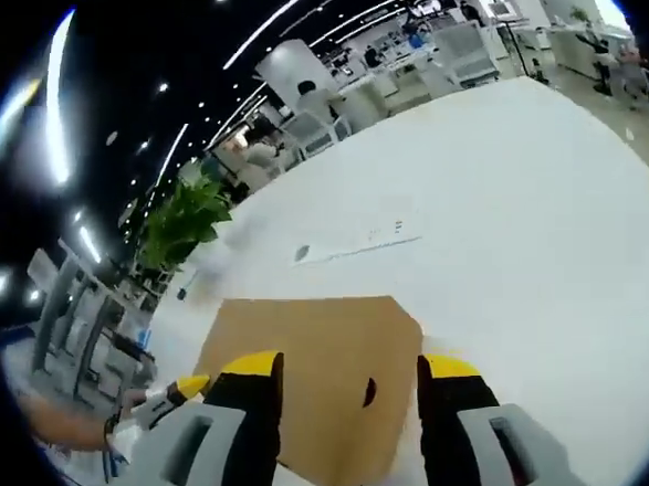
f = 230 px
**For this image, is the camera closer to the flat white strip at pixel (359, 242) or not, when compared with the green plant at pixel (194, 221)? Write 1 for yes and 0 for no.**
1

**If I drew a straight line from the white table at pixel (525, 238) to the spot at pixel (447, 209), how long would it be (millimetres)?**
About 133 mm apart.

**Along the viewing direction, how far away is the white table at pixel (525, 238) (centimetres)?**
The camera is 19.9 cm from the white table at pixel (525, 238).

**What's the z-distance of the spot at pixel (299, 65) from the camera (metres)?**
Its depth is about 4.221 m.

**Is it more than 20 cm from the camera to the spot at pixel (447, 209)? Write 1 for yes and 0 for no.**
1

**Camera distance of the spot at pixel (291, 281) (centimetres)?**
44.7 cm from the camera.

